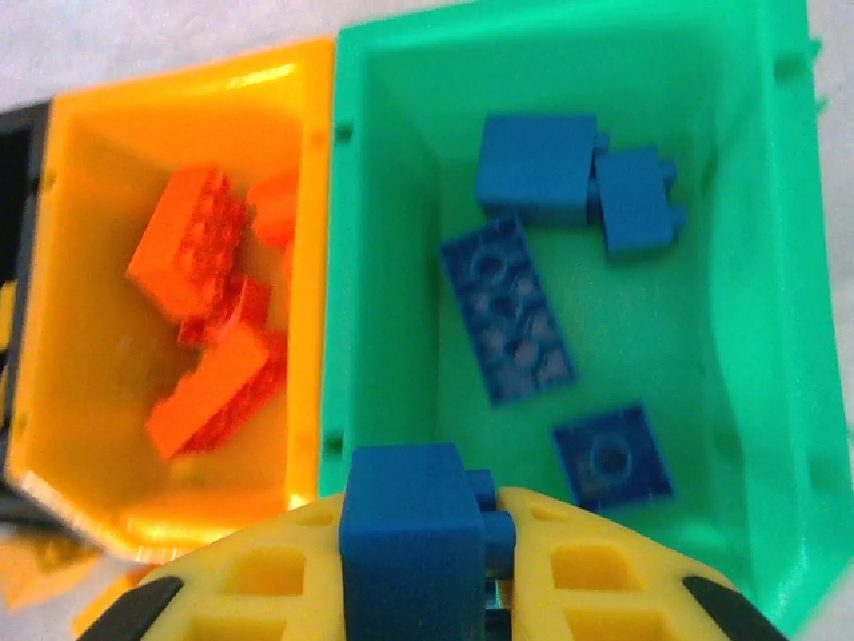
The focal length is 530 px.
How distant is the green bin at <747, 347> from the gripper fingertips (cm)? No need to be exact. That's about 10 centimetres.
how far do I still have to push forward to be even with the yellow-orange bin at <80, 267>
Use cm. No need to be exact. 12 centimetres from the fingertips.
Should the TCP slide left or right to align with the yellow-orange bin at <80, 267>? Should be left.
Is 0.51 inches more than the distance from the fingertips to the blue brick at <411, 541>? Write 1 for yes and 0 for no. 0
